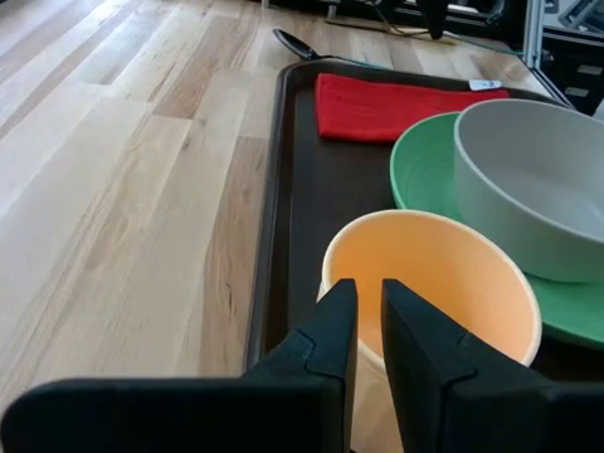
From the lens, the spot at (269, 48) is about 54.4cm away.
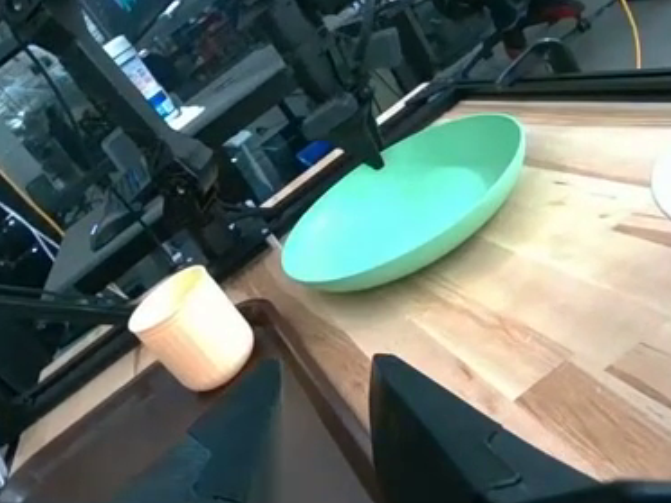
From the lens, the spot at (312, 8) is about 59.3cm away.
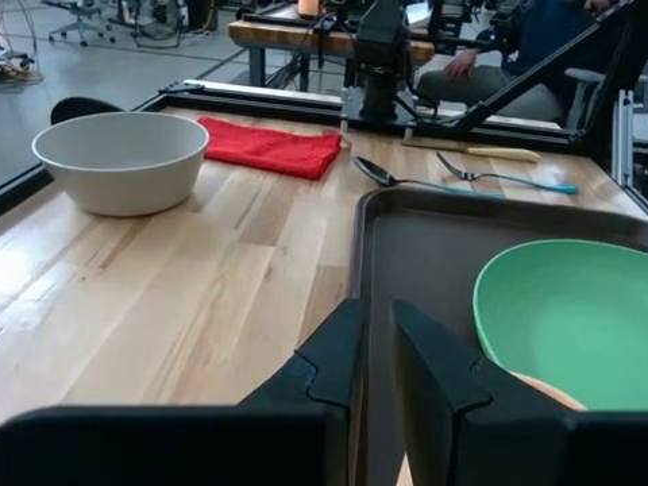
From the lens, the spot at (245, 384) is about 29.5cm away.
